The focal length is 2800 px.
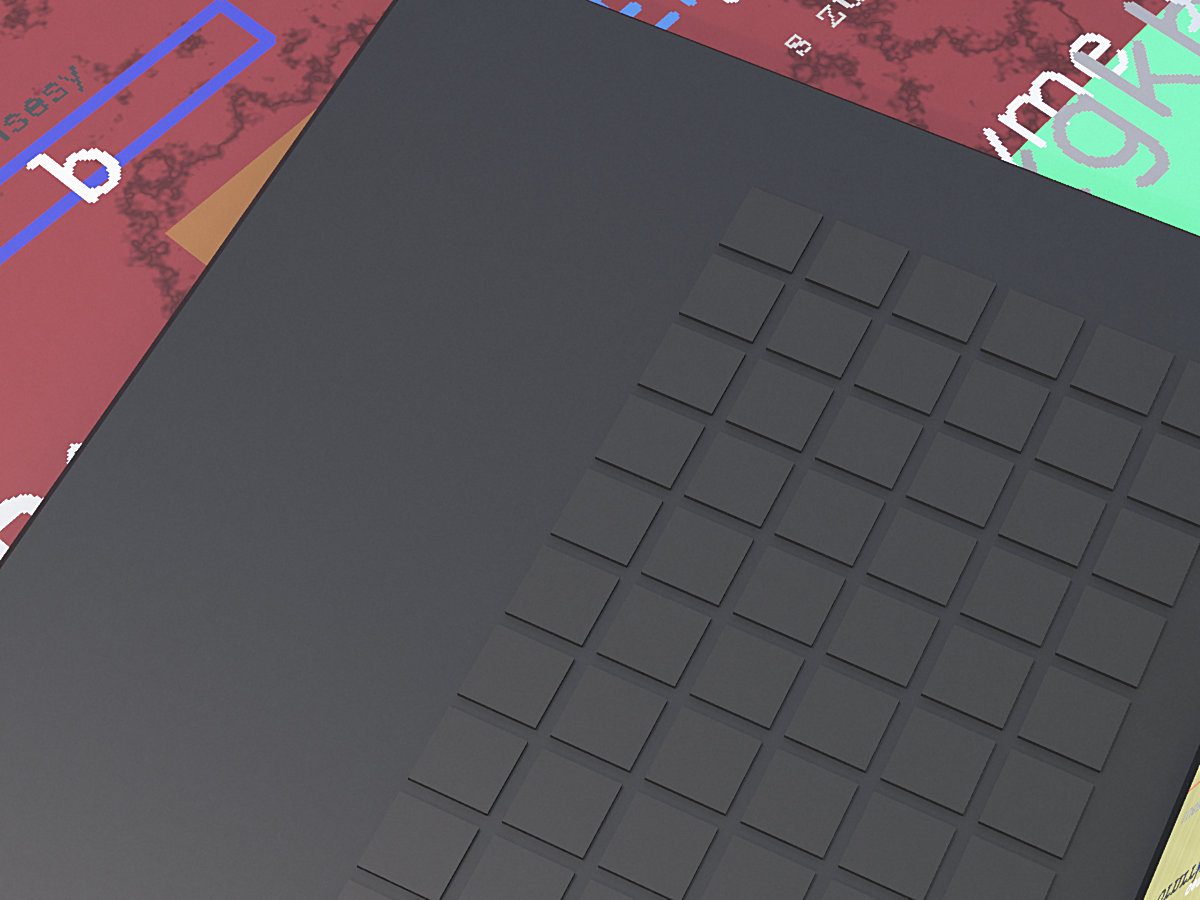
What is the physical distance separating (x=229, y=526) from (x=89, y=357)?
0.190 feet

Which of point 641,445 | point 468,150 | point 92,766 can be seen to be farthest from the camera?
point 468,150

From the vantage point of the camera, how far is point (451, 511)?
533 millimetres

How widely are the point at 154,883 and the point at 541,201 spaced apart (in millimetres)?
164

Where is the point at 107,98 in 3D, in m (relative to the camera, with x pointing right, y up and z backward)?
(-0.106, 0.075, -0.601)

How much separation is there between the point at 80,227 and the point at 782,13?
6.30 inches

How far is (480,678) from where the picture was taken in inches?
20.22

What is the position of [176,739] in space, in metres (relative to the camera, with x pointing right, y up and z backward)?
(-0.077, -0.052, -0.507)

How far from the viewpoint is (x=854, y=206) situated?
1.882 feet

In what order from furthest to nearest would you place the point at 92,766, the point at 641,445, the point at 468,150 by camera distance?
the point at 468,150 > the point at 641,445 > the point at 92,766

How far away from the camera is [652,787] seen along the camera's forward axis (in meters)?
0.50

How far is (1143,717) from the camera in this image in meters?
0.51

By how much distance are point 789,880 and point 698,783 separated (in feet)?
0.08

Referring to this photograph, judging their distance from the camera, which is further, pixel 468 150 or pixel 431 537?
pixel 468 150

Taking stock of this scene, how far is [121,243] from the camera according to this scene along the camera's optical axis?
580mm

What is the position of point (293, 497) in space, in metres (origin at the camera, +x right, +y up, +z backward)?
(-0.058, -0.009, -0.535)

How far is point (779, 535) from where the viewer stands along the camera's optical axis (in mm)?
531

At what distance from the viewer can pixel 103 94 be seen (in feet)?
1.97

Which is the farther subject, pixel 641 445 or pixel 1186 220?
pixel 1186 220

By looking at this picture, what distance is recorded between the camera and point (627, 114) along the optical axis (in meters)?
0.58

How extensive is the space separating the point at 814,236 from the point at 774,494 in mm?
63

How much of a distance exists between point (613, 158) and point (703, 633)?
0.370ft
